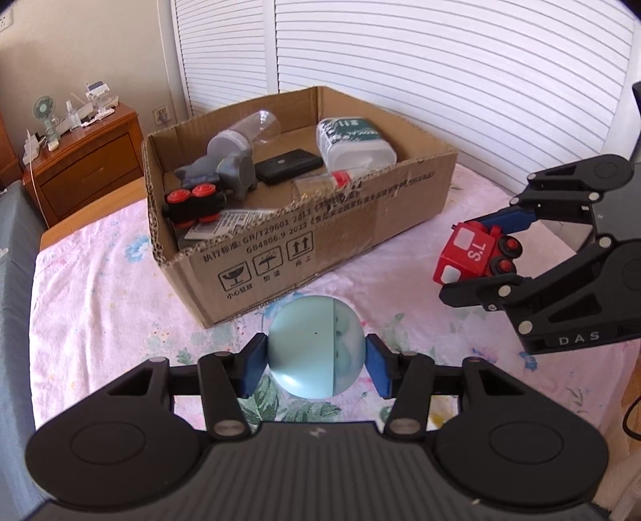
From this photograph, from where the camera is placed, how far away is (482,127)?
0.408m

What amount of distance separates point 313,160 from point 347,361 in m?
0.235

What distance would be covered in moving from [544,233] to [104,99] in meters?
1.382

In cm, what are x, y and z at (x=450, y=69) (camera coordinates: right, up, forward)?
(22.5, 33.4, 38.2)

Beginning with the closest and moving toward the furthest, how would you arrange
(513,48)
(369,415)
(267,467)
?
(267,467) < (369,415) < (513,48)

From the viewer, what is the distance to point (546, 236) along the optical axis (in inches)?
10.57

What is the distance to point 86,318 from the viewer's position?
0.210 meters

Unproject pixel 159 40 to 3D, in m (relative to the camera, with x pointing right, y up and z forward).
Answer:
(-0.721, 1.042, 0.917)

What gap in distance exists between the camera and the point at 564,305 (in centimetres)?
9.4

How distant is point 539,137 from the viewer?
0.339 metres

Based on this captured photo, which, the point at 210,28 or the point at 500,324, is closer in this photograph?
the point at 500,324

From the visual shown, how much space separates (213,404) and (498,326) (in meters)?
0.219

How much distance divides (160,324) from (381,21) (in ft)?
1.926

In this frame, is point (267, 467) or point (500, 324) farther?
point (500, 324)

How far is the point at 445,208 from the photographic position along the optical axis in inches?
11.61

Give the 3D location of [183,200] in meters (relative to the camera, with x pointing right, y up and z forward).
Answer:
(-0.105, 0.054, 0.213)

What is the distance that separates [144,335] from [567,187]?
32.3cm

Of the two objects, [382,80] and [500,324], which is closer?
[500,324]

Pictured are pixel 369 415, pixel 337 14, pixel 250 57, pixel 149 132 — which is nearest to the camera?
pixel 369 415

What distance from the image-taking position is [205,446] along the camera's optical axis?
2.09 inches

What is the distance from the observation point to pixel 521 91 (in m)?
0.317

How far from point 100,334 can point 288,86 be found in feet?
2.347

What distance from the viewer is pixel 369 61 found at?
0.479 metres
